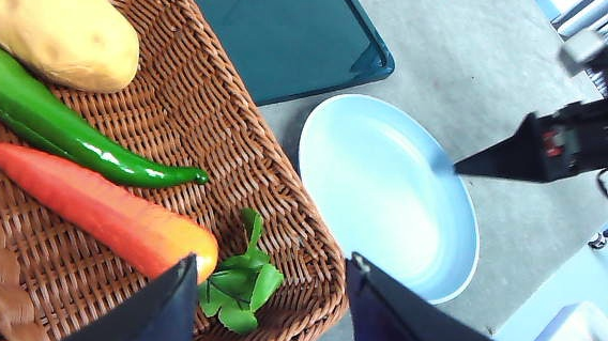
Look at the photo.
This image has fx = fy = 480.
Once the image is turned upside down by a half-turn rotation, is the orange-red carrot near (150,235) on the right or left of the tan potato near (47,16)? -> left
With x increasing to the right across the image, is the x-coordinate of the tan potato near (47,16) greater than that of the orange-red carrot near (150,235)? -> no
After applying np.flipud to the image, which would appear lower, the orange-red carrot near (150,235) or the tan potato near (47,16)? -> the tan potato
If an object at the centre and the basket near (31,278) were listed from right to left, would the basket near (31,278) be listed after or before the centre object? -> after
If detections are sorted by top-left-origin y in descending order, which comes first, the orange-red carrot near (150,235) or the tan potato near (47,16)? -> the orange-red carrot
